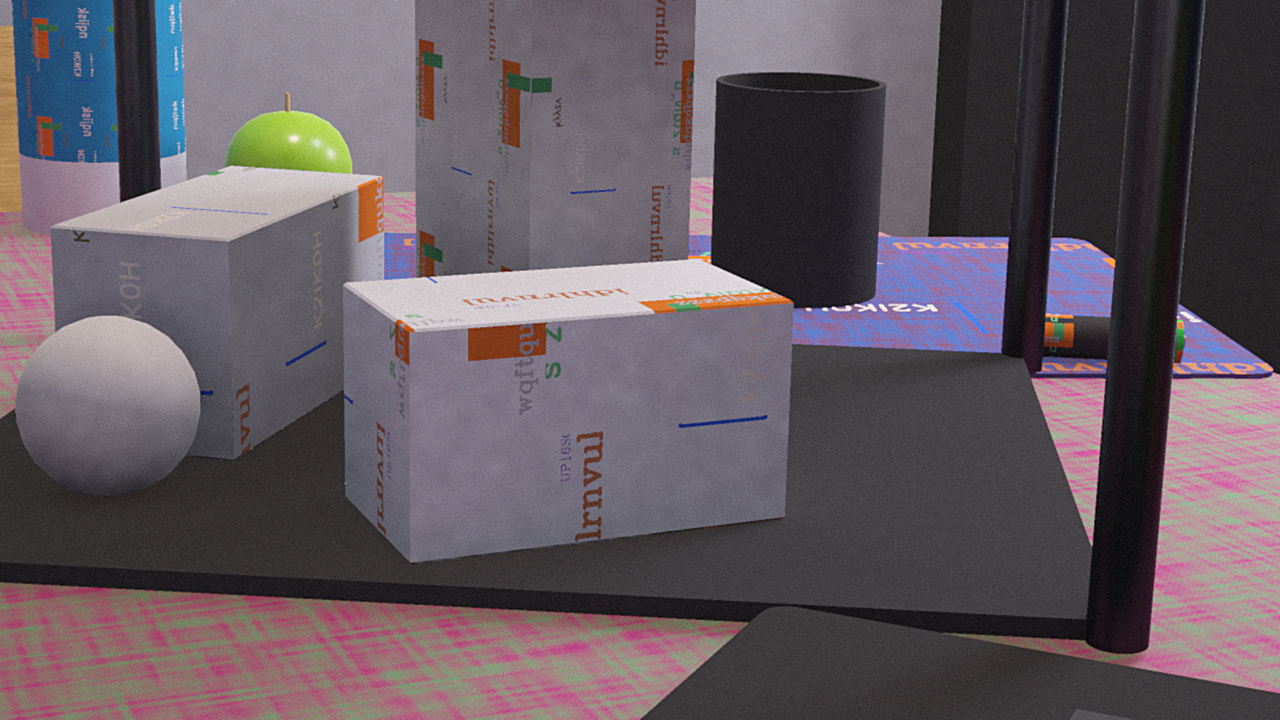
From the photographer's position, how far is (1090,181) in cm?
313.1

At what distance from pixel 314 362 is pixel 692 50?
17.8 cm

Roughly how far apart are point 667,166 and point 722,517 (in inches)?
5.80

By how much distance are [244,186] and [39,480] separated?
0.507 feet

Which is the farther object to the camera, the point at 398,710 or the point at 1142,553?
the point at 1142,553

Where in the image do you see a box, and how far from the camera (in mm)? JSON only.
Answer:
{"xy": [564, 405], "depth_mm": 626}

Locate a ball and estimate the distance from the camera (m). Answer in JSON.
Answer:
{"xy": [107, 406], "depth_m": 0.643}

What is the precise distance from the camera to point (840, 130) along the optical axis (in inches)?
38.19

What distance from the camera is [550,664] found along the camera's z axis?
1.869ft

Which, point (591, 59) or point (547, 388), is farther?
point (591, 59)

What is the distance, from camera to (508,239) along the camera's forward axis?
29.14 inches

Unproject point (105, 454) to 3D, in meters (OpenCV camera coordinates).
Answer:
(-0.163, 0.029, 0.647)

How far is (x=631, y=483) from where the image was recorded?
2.103ft

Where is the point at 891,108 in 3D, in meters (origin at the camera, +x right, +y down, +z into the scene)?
(0.435, -0.435, 3.675)

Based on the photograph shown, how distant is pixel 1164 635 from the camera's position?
60.1 centimetres

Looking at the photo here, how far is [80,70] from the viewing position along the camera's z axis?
3.614 feet

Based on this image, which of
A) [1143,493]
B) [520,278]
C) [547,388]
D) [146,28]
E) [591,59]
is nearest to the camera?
[1143,493]

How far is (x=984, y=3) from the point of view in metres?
2.99

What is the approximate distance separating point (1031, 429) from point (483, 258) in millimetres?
208
